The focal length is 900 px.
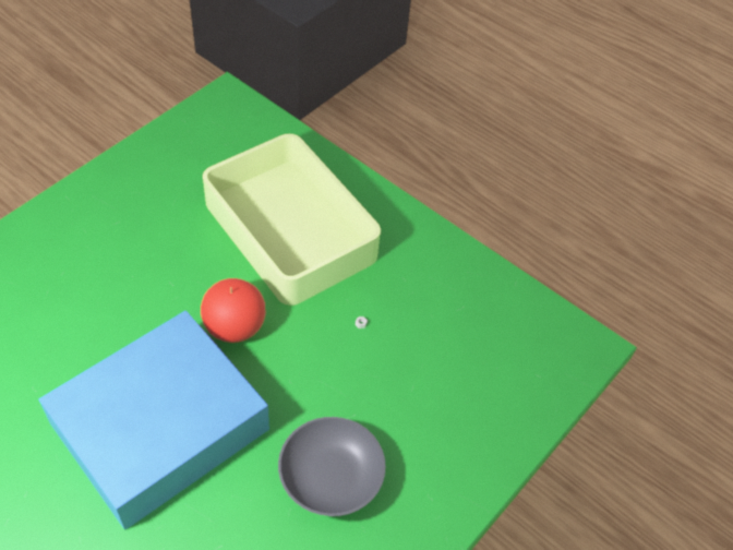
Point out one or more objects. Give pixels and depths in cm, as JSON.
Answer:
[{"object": "bin", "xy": [291, 218], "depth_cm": 126.2}, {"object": "box", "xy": [155, 417], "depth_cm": 100.0}, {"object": "bowl", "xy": [332, 466], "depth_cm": 103.9}]

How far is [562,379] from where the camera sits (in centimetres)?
113.4

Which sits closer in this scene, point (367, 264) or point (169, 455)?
point (169, 455)

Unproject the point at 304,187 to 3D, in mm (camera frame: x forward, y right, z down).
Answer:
(1299, -89, -127)

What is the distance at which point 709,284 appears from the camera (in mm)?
2339

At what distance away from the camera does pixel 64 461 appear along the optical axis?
3.368 ft

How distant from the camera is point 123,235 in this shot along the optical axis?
1.230m

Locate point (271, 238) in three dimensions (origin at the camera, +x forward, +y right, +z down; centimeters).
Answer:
(123.8, -13.2, -5.1)

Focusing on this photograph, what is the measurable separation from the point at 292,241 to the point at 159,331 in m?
0.250

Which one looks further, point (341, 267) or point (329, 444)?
point (341, 267)

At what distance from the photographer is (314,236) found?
1.245 metres

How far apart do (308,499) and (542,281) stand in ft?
4.669

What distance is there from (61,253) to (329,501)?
50.5 centimetres

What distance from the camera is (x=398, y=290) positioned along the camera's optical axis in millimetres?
1201

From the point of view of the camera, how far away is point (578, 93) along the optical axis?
2.756m

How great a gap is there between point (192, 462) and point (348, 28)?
5.891 feet

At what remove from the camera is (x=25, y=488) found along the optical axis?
1004 millimetres

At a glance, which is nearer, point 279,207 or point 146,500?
point 146,500
